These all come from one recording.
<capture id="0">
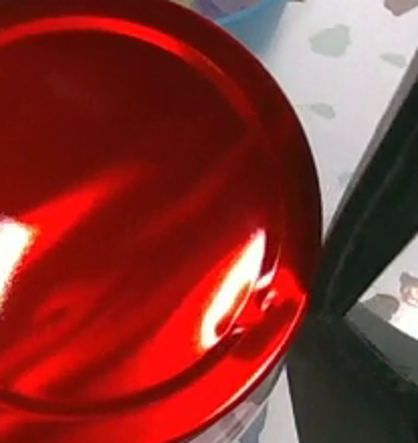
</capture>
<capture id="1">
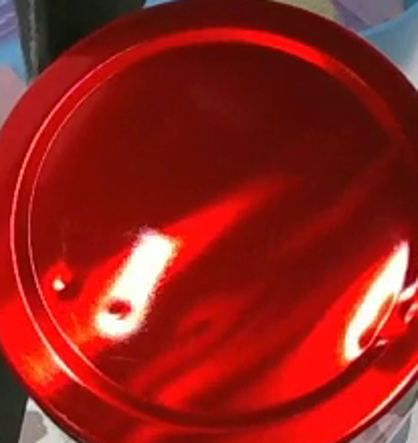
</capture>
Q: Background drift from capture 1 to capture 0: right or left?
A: left
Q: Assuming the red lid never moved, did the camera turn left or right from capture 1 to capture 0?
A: right
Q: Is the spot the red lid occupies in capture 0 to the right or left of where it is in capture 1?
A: left
